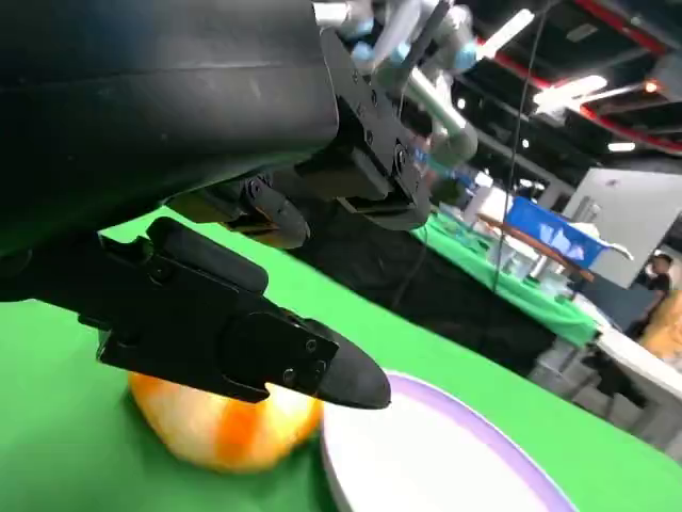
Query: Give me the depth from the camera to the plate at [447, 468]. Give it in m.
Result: Somewhere near 0.290 m.
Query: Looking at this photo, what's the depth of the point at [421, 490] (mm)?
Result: 257 mm, roughly.
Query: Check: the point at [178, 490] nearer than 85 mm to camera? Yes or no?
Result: no
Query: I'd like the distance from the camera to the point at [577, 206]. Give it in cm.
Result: Close to 153.3 cm.
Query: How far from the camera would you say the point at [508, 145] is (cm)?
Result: The point at [508, 145] sits about 584.0 cm away.
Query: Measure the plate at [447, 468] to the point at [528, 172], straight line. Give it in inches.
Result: The distance is about 243.6 in.
